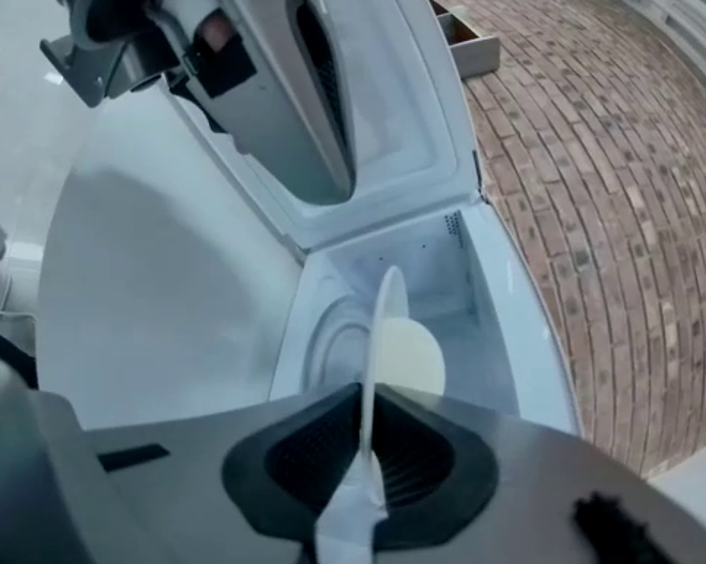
[request] Is the round turntable seen at 331,339 less than 15 inches out from the lens?
[reply] Yes.
[request] From this vantage point, how far off is the point at 393,126? A rough figure will do.
[reply] Roughly 7 inches.
[request] Taking the point at 442,178 as the reference, how far behind it is the point at 255,257 in depth? A rough figure will do.
[reply] Roughly 2 inches.
[request] Say the depth of the point at 227,228. A rough figure will do.
[reply] Roughly 8 inches.
[request] The point at 233,244 or the point at 500,311: which one is nearer the camera?
[reply] The point at 500,311.
[request] Quick one: depth of the point at 445,143? A rough figure will do.
[reply] Roughly 7 inches.
